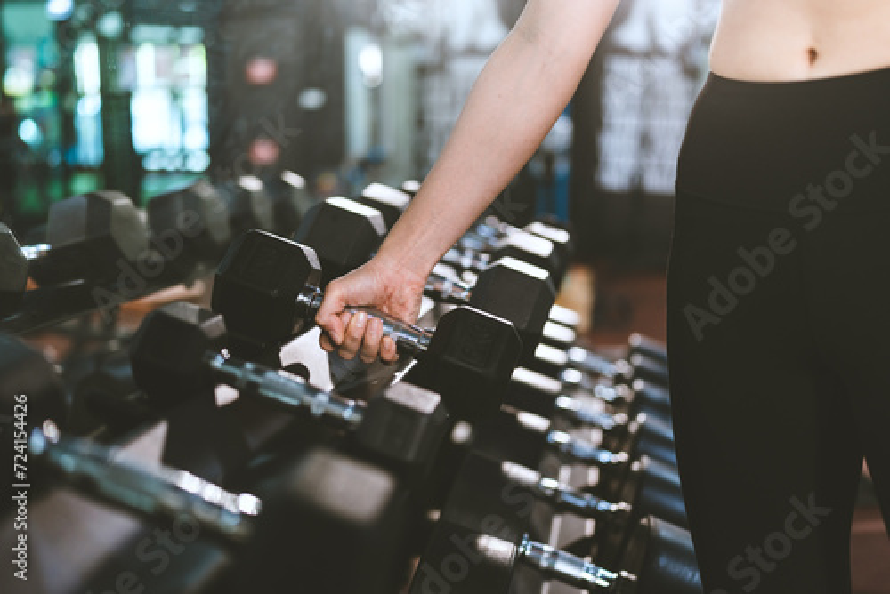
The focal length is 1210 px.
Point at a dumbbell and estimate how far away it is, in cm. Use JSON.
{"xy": [202, 367], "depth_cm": 94.4}
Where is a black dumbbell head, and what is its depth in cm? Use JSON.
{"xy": [91, 239], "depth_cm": 132.4}
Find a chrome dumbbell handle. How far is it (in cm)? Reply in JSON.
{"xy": [145, 484], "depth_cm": 78.8}
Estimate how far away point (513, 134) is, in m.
1.037
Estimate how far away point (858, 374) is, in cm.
90.4
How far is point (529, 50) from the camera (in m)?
1.034
